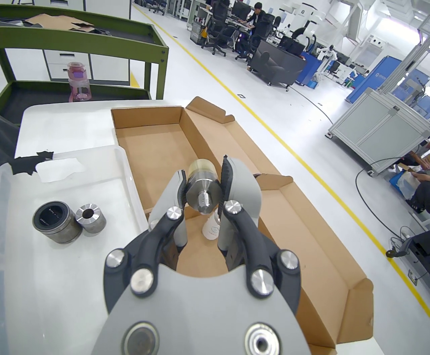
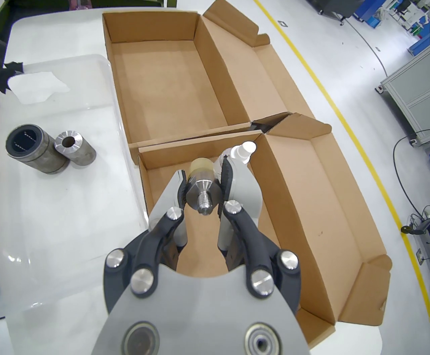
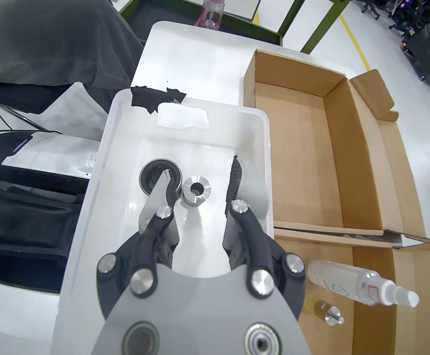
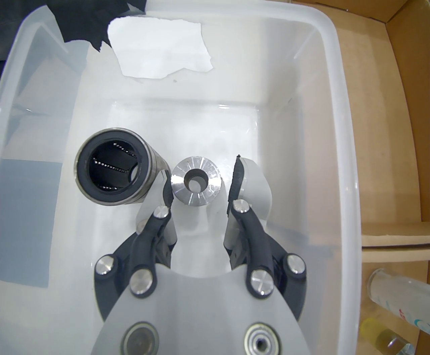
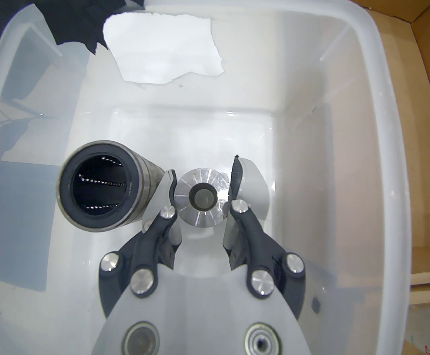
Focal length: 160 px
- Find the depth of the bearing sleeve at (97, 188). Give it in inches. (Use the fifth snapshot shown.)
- 4.0 in
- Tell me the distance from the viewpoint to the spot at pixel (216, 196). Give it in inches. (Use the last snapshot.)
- 4.3 in
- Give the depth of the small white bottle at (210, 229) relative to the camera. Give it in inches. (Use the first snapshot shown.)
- 12.7 in
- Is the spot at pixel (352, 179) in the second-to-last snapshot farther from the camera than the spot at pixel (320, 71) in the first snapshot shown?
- no
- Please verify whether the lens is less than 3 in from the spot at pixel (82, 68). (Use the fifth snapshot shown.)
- no
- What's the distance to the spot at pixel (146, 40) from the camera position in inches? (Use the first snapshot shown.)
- 27.5 in
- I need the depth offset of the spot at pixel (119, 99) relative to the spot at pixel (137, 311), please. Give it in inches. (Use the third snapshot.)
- 5.6 in
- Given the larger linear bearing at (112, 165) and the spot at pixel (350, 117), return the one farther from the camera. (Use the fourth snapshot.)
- the larger linear bearing at (112, 165)
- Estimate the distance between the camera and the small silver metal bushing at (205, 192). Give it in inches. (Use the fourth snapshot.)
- 4.7 in
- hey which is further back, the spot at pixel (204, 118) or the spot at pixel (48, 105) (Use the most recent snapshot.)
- the spot at pixel (204, 118)
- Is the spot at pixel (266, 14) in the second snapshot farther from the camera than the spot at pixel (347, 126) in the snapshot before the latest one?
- yes
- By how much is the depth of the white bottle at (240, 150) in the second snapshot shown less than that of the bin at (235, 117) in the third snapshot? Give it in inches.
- 1.4 in
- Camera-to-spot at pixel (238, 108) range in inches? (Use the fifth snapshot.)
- 6.5 in
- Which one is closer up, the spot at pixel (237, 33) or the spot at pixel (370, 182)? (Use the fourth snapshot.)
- the spot at pixel (237, 33)
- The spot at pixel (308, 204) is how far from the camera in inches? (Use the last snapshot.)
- 4.4 in
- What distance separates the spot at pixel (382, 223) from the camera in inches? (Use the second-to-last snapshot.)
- 6.8 in
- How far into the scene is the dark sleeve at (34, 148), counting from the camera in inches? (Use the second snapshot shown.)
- 7.8 in
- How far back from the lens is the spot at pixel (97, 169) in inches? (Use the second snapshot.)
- 10.8 in
